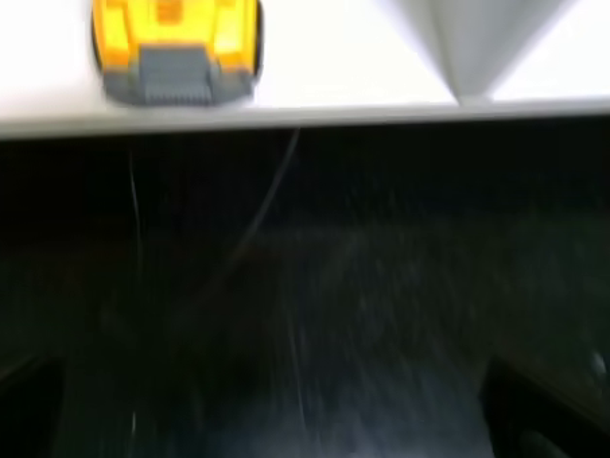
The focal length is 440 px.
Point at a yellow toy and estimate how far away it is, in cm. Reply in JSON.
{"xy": [178, 47], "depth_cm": 15.4}
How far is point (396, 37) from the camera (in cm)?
20.8
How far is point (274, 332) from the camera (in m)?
0.252
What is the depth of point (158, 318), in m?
0.253
